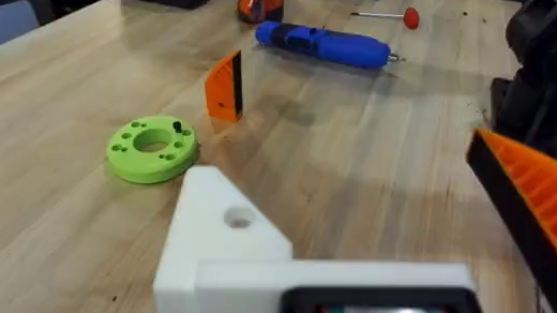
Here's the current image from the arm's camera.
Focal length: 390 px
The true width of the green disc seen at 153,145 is 0.085 m.
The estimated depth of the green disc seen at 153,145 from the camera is 0.421 m.
